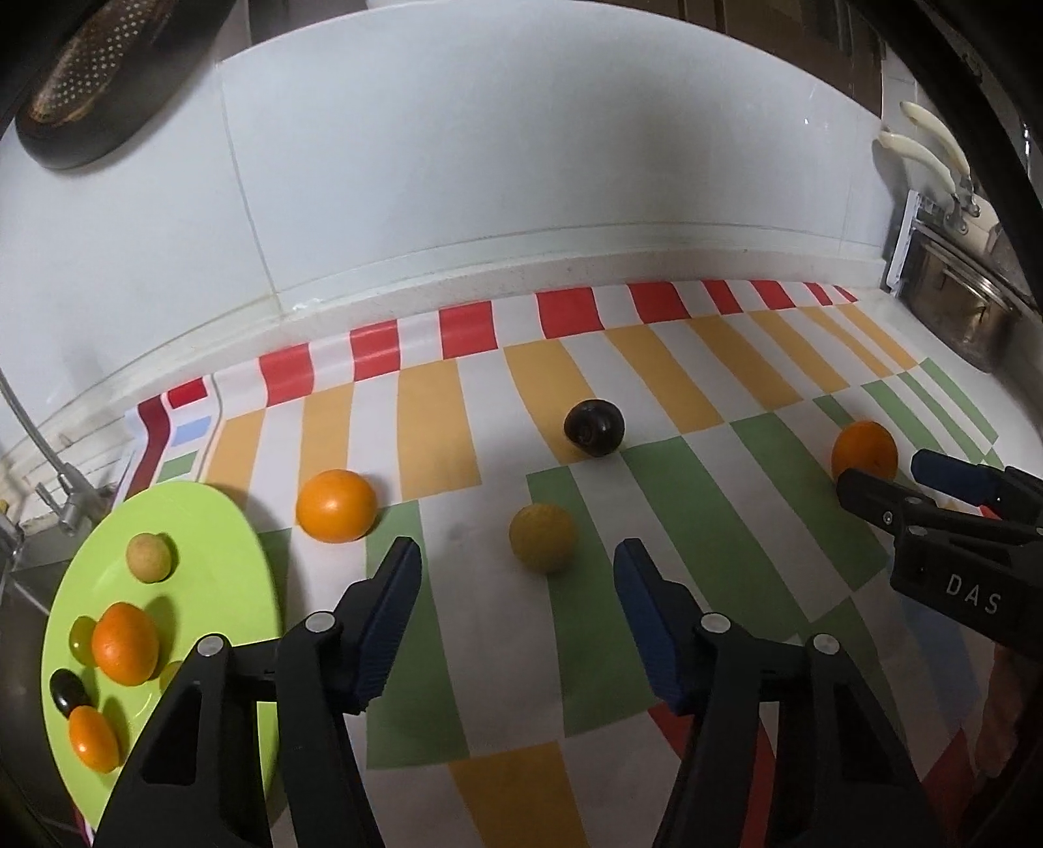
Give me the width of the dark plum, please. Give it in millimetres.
29mm
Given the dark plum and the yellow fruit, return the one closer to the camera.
The yellow fruit
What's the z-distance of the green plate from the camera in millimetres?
139mm
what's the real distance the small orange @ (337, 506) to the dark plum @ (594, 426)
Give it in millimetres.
118mm
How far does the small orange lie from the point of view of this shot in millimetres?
152mm
